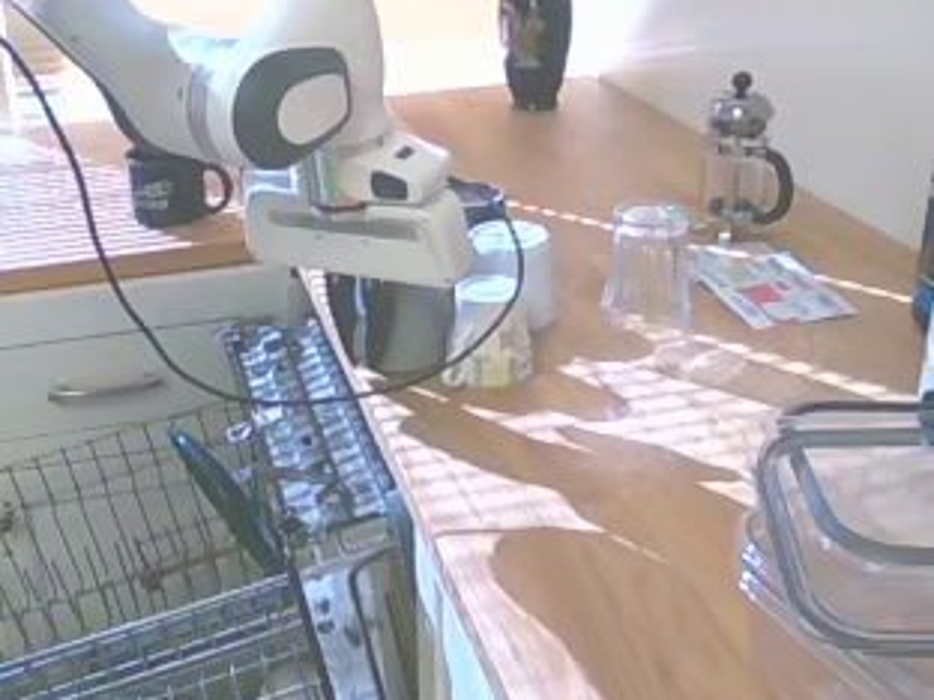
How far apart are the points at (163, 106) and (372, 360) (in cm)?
30.4
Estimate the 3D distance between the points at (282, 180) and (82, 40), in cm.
22.5
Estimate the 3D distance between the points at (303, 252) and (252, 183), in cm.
7.3
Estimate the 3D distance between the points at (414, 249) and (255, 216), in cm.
15.2
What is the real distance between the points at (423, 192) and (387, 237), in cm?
6.2
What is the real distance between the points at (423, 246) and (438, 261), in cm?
1.7
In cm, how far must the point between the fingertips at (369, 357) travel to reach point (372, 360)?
1.5
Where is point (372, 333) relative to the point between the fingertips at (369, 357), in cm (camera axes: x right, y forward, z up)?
0.2, -3.0, 2.3
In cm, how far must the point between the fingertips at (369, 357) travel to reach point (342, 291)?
7.3
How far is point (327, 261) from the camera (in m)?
0.99
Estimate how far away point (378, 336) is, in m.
1.01
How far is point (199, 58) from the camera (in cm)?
84.1
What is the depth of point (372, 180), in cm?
90.4
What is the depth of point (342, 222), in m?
0.96
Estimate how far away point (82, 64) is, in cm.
84.7
